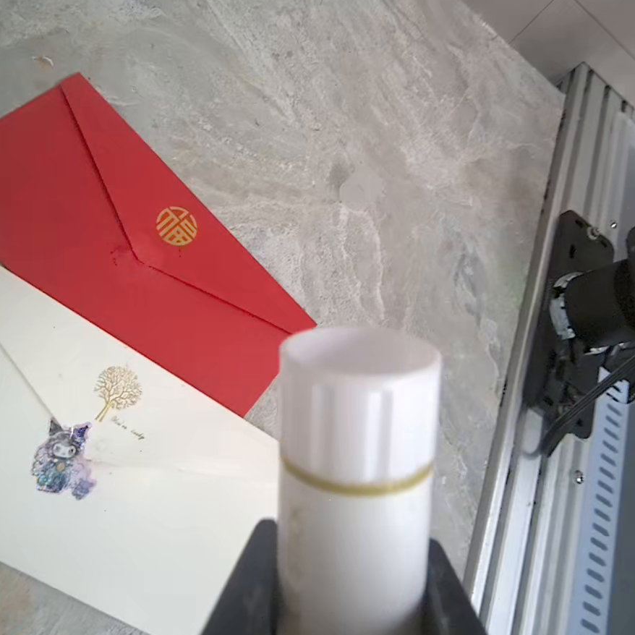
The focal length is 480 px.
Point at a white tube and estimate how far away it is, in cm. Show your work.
Position in the image: (360, 377)
Edge pixels: (279, 501), (430, 501)
Size in the image = 430 - 279 = 151 px
Actual size ≈ 2.3 cm
Depth = focal length * actual size / size in the image = 480 * 2.3 / 151 = 7.3 cm
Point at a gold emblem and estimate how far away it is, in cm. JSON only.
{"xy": [177, 224], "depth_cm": 31.7}
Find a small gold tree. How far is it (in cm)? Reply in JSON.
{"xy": [119, 387], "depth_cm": 27.5}
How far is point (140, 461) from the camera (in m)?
0.270
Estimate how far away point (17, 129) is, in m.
0.293
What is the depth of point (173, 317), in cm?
30.0
